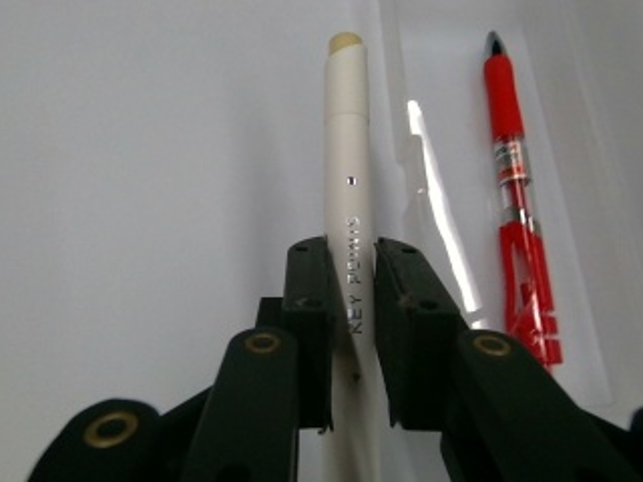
the spot at <613, 348> camera range: 0.16m
3D distance between the spot at <290, 217> and the spot at <282, 354>: 0.10m
range to the spot at <226, 43>: 0.18m
the spot at <290, 217> depth estimate: 0.16m
range delta the spot at <298, 268> minus the spot at <282, 354>: 0.02m
the spot at <535, 217> distance from viewpoint: 0.16m
point-to-point distance the spot at <226, 43>–the spot at <298, 268>: 0.14m
the spot at <374, 408> distance from viewpoint: 0.08m
